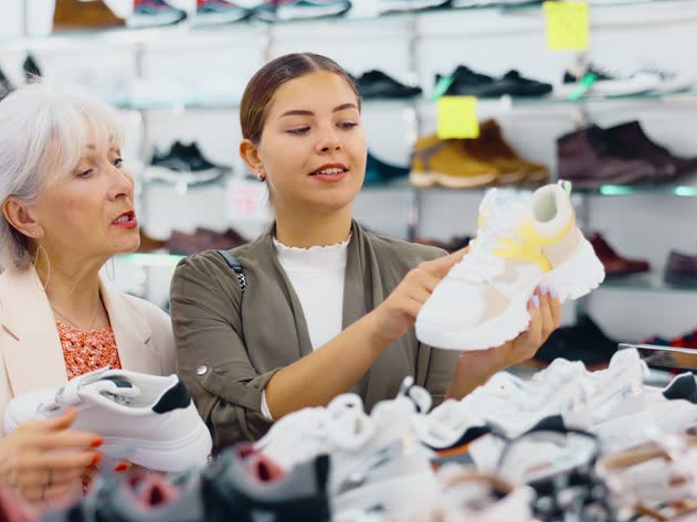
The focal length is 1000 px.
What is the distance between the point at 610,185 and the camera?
3.99 m

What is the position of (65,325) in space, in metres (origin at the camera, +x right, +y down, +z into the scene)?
(-0.51, 0.12, 1.79)

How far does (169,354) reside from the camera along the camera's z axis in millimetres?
1939

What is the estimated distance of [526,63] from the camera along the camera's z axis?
4.51 meters

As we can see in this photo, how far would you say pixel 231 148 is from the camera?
213 inches

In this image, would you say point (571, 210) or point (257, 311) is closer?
point (571, 210)

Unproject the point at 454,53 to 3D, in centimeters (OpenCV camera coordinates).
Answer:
(50, -97, 469)

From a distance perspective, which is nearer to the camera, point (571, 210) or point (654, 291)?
point (571, 210)

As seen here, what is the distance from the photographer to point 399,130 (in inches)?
193

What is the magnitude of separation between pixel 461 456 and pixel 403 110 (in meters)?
3.75

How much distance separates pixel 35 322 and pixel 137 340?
0.69 feet

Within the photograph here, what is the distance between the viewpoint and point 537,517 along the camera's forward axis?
1018mm

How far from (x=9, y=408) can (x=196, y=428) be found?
0.95 ft

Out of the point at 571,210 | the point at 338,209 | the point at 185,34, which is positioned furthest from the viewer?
the point at 185,34

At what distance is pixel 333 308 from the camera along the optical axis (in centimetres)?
178

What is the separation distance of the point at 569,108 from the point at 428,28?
0.80 metres

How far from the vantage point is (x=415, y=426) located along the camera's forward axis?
1.13 metres

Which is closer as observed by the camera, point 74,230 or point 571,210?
point 571,210

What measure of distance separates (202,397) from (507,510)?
2.70 ft

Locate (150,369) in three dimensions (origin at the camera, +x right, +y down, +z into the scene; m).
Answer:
(-0.37, 0.20, 1.87)

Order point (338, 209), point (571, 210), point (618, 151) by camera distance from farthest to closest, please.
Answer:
point (618, 151) → point (338, 209) → point (571, 210)

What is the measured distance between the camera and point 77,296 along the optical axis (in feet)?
6.01

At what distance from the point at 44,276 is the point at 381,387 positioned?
0.65m
